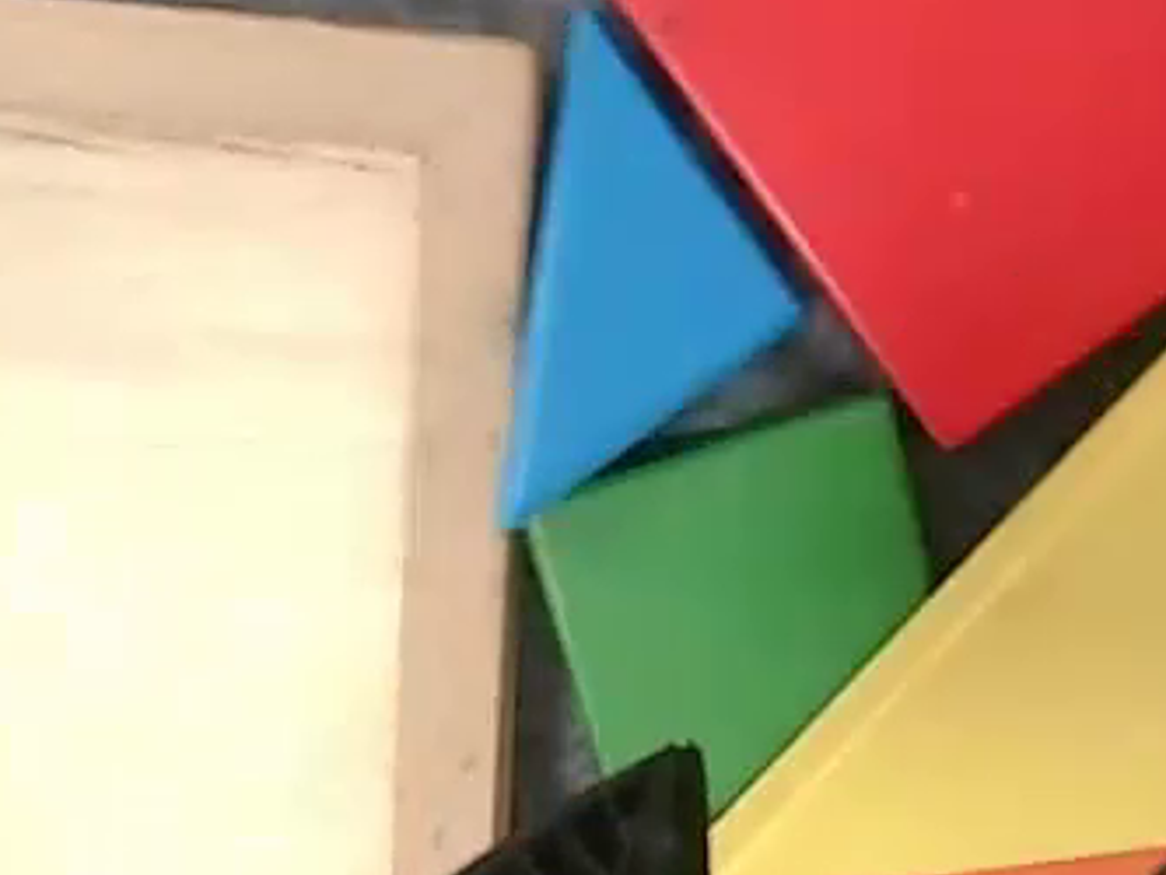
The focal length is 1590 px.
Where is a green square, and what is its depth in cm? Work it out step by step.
Pixel: (730, 575)
Edge pixels: (575, 672), (921, 557)
Size in pixels = √((921 − 575)² + (672 − 557)²) = 365 px
Real size ≈ 3.5 cm
Depth = focal length × real size ÷ size in pixels = 1590 × 3.5 ÷ 365 = 15.2 cm
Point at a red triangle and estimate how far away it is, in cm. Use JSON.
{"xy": [1017, 117], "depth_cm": 14.5}
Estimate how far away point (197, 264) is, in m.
0.154
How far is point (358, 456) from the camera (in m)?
0.155
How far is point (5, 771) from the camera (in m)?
0.167
